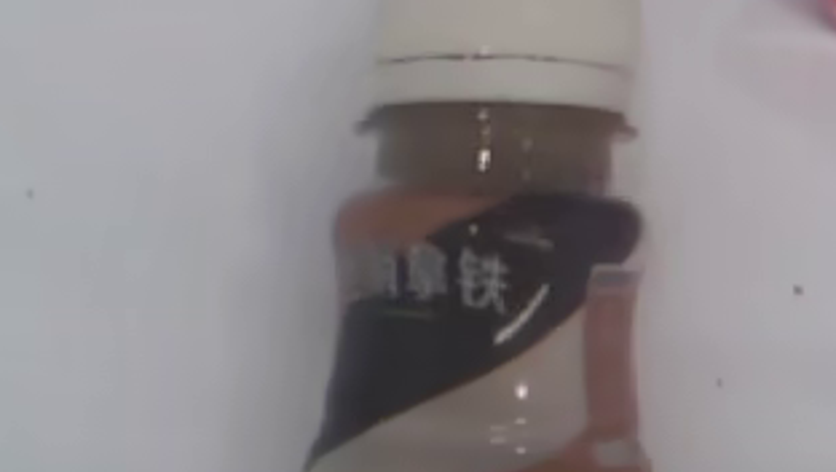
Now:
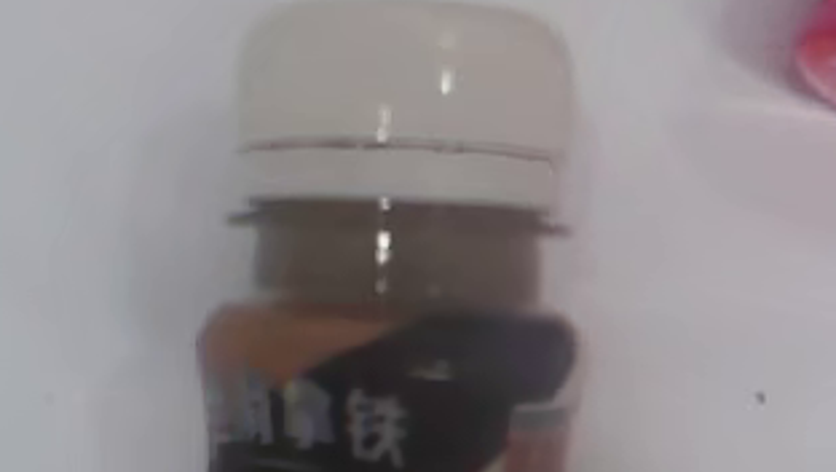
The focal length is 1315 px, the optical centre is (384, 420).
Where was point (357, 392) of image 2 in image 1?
[467, 253]
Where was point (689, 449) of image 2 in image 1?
[734, 334]
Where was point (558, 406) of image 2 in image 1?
[627, 269]
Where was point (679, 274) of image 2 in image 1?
[726, 184]
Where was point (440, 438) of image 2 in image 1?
[533, 291]
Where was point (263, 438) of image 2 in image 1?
[391, 292]
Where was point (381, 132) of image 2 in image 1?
[486, 48]
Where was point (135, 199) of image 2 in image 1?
[266, 121]
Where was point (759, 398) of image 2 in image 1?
[794, 291]
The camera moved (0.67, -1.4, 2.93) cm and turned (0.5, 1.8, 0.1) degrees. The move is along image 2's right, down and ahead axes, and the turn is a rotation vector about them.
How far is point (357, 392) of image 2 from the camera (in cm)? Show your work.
Match in image 1: (467, 253)
Lens distortion: small
Corrected for the turn = (467, 253) rotated by (-0.5, -1.8, -0.1) degrees = (425, 265)
Shift in y = 265 − 392 = -127 px
Pixels from centre = 265 − 420 = -155 px
Depth = (focal length × move down − pixels from centre × move ahead) / shift = (1315 × (-1.4) − (-155) × 2.93) / (-127) = (-1841 − (-454.15)) / (-127) = -1386.85 / (-127) = 10.9 cm
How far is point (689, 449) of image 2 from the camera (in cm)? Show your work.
Match in image 1: (734, 334)
Lens distortion: small
Corrected for the turn = (734, 334) rotated by (-0.5, -1.8, -0.1) degrees = (690, 346)
Shift in y = 346 − 449 = -103 px
Pixels from centre = 346 − 420 = -74 px
Depth = (focal length × move down − pixels from centre × move ahead) / shift = (1315 × (-1.4) − (-74) × 2.93) / (-103) = (-1841 − (-216.82)) / (-103) = -1624.18 / (-103) = 15.8 cm
